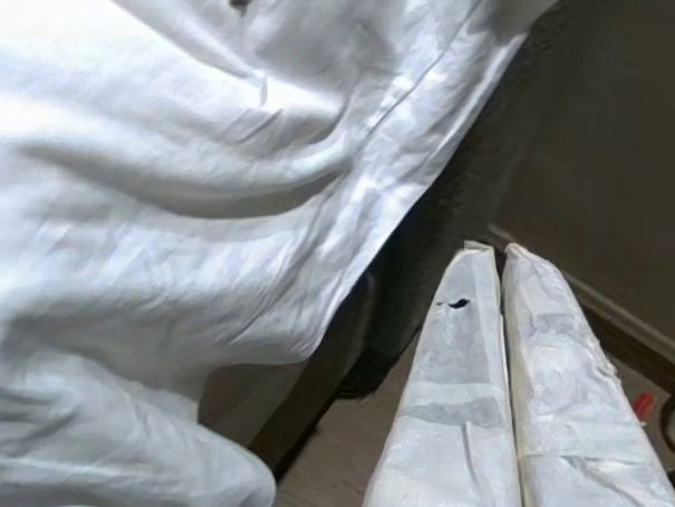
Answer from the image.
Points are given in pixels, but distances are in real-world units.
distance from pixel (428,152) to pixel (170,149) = 13.5 cm
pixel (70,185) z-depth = 22.6 cm
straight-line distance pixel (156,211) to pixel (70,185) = 3.3 cm
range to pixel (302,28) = 28.9 cm
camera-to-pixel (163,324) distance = 24.9 cm
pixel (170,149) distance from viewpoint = 24.6 cm
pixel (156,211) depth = 25.4 cm
